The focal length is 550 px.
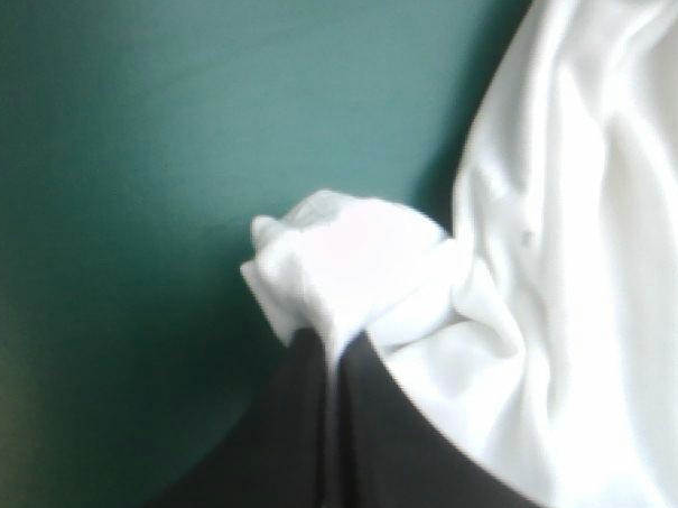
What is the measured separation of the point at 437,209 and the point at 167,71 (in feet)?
0.362

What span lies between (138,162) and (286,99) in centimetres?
5.6

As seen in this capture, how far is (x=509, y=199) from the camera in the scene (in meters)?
0.200

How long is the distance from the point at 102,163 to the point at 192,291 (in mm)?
52

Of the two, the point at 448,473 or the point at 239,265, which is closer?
the point at 448,473

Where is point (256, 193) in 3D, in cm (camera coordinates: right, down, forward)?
(-3.0, -2.2, 19.6)

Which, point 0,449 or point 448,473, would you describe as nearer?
point 448,473

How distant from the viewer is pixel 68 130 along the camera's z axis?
17.9 cm

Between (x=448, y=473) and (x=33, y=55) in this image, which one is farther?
(x=33, y=55)

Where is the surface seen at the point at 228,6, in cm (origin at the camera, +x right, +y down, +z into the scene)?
(-3.9, -8.7, 19.1)

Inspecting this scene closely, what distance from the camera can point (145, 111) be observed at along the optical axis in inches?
7.29

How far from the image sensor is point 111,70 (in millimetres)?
182

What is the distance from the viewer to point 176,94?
7.38 inches

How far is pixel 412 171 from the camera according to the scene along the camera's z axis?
21.1 centimetres

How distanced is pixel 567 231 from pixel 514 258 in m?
0.021

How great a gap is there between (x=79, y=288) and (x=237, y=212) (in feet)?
0.187

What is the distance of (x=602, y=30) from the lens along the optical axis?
20.9 centimetres

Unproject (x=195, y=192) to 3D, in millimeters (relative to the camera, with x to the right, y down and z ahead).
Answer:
(-50, -21, 191)

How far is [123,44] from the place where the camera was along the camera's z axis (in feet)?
0.598

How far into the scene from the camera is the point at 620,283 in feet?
0.693
